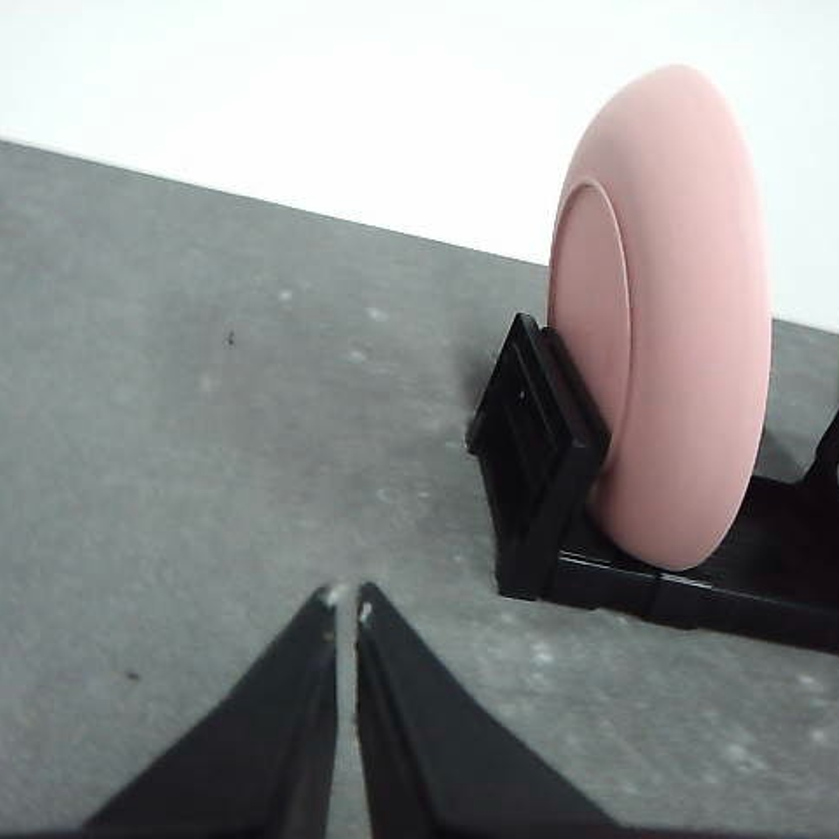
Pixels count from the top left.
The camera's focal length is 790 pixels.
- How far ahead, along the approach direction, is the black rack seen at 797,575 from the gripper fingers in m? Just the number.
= 0.234
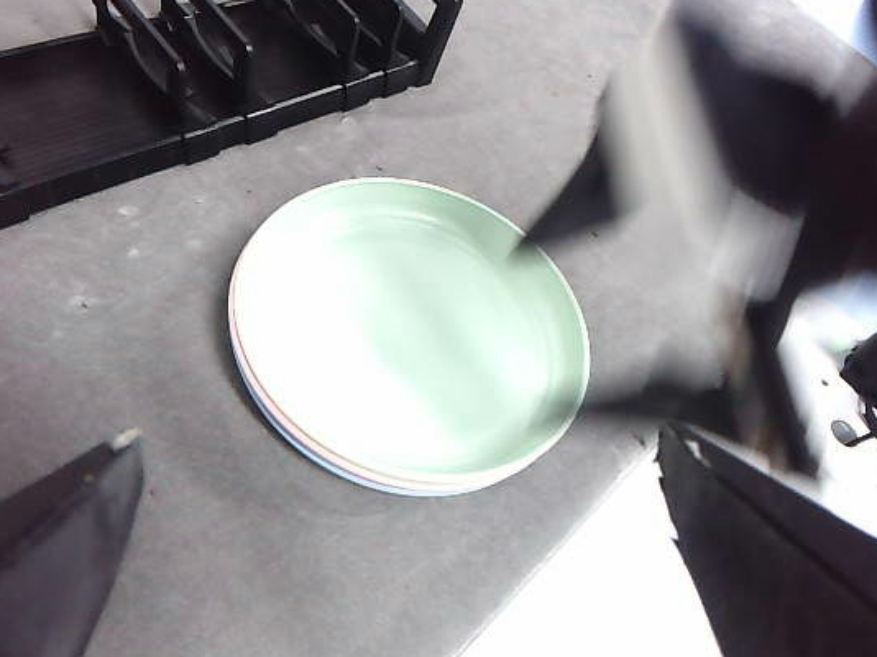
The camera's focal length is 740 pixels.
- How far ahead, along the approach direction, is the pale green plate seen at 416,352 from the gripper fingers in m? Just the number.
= 0.291
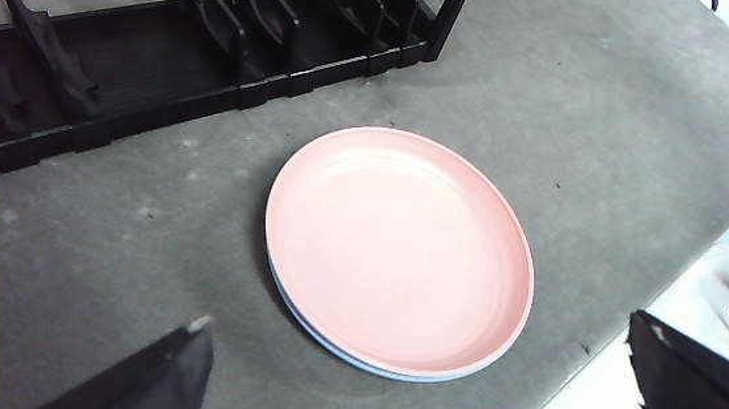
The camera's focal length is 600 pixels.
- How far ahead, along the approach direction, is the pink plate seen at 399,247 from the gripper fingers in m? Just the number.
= 0.306
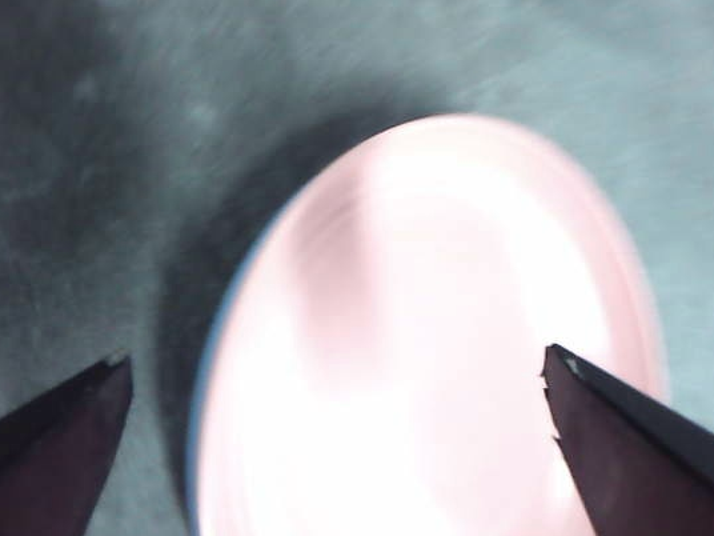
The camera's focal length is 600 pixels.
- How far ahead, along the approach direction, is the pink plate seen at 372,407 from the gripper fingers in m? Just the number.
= 0.068
